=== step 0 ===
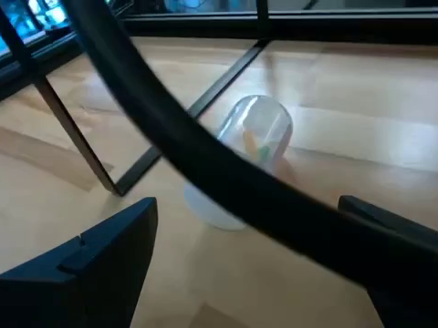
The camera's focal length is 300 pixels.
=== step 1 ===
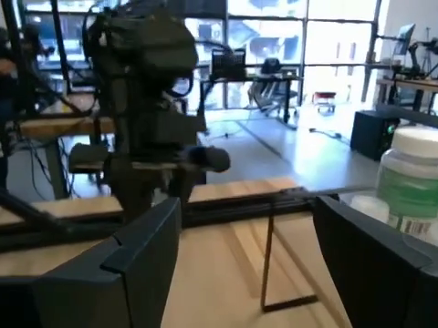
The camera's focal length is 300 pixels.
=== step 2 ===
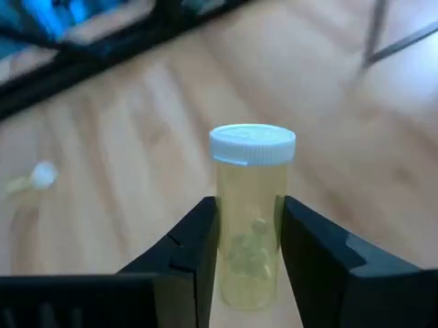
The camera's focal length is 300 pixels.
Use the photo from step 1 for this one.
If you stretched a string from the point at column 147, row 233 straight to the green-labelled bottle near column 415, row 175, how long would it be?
roughly 277 millimetres

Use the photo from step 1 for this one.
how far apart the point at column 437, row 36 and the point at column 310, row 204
I'd say 4060 millimetres.

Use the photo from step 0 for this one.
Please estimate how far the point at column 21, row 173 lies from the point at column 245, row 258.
Roughly 174 millimetres in a straight line.

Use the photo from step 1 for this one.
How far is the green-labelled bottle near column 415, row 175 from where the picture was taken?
Its depth is about 267 millimetres.

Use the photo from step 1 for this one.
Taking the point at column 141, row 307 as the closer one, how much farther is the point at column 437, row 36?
By about 3382 millimetres.

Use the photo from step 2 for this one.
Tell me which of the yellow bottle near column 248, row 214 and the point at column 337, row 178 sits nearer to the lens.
That would be the yellow bottle near column 248, row 214.

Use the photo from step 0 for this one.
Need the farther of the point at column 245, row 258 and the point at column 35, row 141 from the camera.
The point at column 35, row 141 is more distant.

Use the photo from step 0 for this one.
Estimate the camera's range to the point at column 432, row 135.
148 millimetres from the camera.

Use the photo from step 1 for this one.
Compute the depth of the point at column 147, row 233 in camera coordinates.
Approximately 75 millimetres.

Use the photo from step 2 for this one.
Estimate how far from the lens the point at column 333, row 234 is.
Roughly 74 millimetres from the viewpoint.

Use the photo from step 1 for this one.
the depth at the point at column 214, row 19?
Approximately 4339 millimetres.

